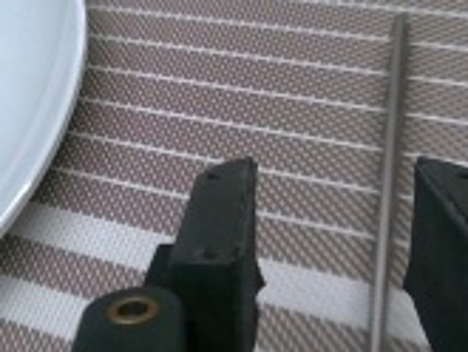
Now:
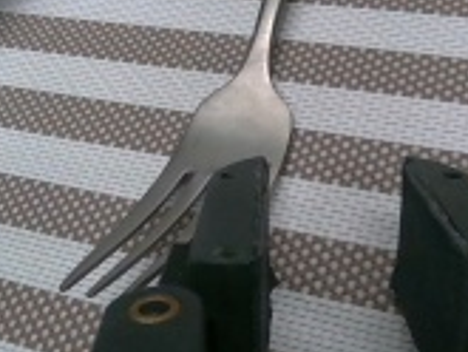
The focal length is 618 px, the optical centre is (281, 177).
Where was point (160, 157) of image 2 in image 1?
out of view
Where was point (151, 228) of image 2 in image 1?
out of view
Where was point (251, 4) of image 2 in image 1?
hidden
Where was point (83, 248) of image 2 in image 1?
out of view
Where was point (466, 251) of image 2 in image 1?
on the gripper
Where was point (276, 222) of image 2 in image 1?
out of view
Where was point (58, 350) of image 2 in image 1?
out of view
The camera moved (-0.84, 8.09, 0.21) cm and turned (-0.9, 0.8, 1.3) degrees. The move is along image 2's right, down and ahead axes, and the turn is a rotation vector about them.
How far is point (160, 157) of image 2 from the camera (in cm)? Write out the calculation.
Same point in image 1: out of view, so can't triangulate
Depth ≈ 13.4 cm
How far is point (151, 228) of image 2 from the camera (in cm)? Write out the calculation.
Same point in image 1: out of view, so can't triangulate
Depth ≈ 12.6 cm
